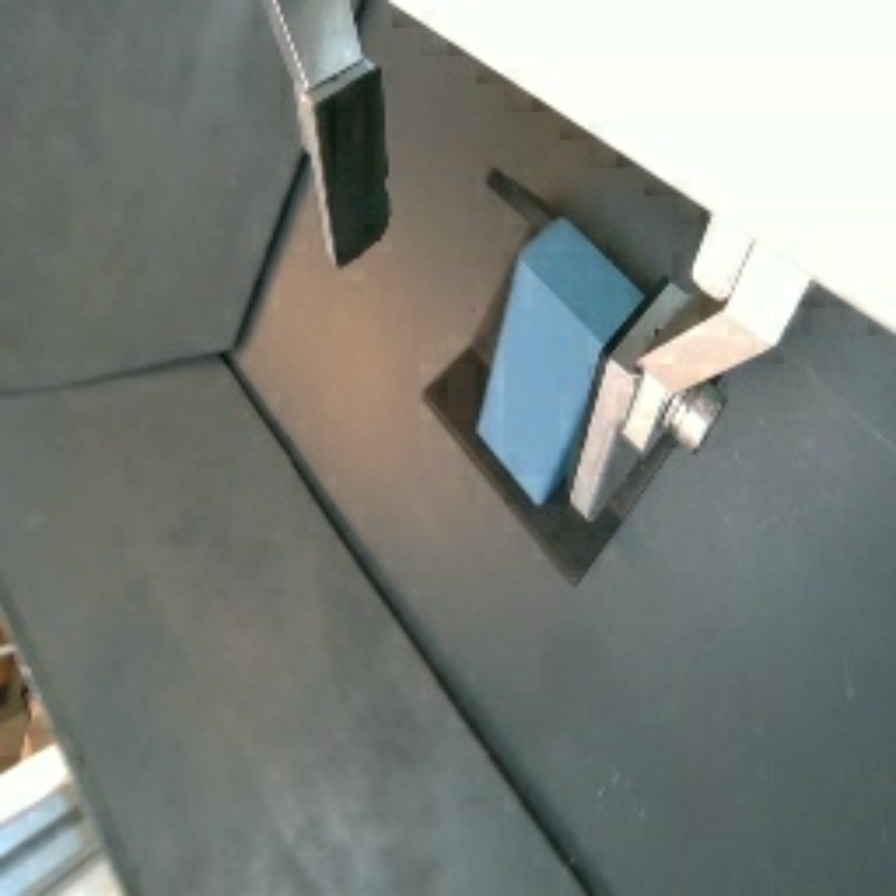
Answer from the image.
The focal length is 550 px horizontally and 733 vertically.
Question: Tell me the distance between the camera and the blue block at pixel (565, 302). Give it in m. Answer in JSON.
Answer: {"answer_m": 0.221}

